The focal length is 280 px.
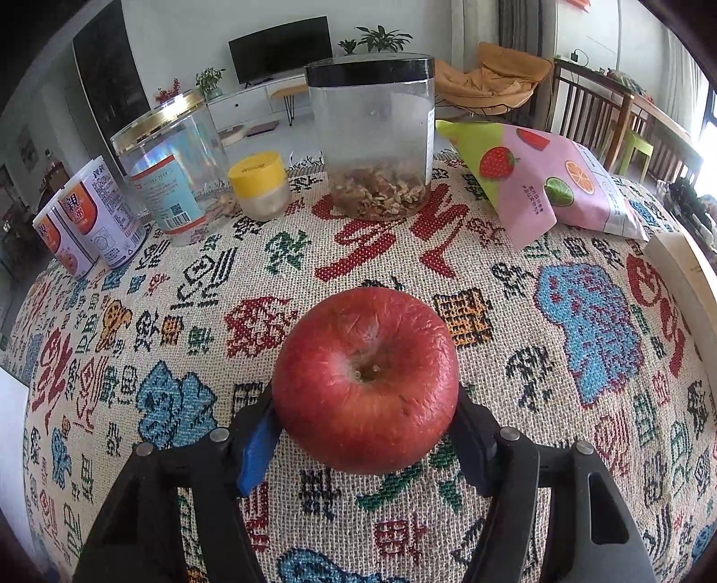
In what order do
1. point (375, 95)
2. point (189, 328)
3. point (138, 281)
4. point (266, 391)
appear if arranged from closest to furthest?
point (266, 391)
point (375, 95)
point (189, 328)
point (138, 281)

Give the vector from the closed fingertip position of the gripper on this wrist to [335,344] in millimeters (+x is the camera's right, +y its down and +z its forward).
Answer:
(-9, -26, -47)

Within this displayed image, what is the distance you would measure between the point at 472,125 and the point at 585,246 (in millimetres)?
135

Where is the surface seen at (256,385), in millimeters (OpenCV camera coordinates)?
(-55, 40, 133)

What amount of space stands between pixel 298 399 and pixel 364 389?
0.065 feet

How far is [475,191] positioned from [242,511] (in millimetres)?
273

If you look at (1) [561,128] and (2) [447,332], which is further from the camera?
(1) [561,128]

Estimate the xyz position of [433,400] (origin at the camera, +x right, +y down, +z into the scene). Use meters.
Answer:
(0.020, 0.026, 0.075)

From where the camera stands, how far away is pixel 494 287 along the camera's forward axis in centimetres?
15.3

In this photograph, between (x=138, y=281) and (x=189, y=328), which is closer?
(x=189, y=328)

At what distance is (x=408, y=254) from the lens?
6.85 inches

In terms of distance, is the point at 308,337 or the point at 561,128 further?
the point at 561,128

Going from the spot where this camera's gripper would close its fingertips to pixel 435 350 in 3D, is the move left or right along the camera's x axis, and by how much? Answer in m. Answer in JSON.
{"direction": "right", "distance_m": 0.021}

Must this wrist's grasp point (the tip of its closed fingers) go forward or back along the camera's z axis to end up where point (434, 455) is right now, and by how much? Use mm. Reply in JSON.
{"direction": "back", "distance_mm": 23}

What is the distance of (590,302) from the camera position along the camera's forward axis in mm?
138

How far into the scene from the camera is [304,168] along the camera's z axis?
0.259m

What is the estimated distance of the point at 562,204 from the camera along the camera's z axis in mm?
145

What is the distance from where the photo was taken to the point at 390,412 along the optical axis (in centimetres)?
7.2

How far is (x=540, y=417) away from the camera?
0.353 feet

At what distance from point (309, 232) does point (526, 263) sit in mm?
156

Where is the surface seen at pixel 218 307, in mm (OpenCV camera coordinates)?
(-96, -1, 165)

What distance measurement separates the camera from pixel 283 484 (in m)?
0.104

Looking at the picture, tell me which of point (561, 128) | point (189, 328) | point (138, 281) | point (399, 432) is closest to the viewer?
point (399, 432)

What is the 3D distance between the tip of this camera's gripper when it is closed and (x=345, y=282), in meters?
0.065

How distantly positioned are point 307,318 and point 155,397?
0.131 meters

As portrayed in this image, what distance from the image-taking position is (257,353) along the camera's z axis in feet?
0.473

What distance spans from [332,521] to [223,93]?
289.8 centimetres
